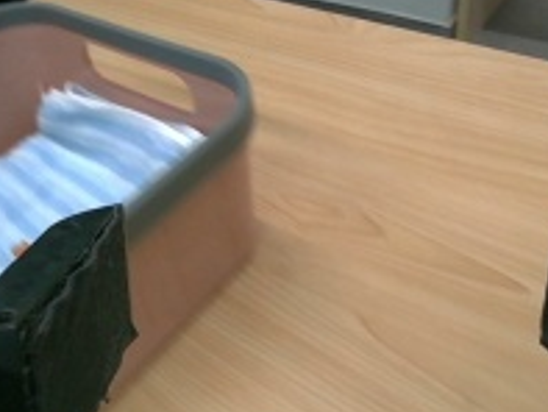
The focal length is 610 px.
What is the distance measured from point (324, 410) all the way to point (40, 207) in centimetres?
17.3

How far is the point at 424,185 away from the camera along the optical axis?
32.2 cm

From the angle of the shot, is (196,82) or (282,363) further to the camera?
(196,82)

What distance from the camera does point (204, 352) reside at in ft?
0.864

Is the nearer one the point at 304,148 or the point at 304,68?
the point at 304,148

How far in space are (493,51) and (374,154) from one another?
0.135 meters

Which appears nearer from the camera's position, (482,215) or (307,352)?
(307,352)

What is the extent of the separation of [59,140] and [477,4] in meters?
1.327

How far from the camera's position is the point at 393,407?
23.4cm

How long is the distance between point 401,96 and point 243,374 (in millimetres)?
212

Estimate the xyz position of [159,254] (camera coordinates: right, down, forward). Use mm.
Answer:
(-43, 18, 230)

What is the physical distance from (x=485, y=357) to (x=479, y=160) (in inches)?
4.94

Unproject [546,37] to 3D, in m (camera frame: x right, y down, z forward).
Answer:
(0.671, -0.413, 1.465)

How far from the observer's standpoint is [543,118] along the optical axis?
1.146 feet

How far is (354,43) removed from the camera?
0.436 meters

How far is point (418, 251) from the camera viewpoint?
289 mm

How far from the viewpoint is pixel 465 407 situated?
0.757 ft

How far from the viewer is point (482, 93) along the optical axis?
0.374m

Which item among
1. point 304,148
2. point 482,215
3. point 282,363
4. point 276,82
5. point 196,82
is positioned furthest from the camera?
point 276,82

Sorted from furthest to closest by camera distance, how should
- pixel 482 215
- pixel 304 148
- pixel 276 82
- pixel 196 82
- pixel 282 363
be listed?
pixel 276 82 → pixel 304 148 → pixel 482 215 → pixel 196 82 → pixel 282 363

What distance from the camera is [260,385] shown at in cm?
24.8

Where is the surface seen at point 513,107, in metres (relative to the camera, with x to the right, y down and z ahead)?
(0.145, -0.060, 0.361)

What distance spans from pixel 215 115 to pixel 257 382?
0.392 ft
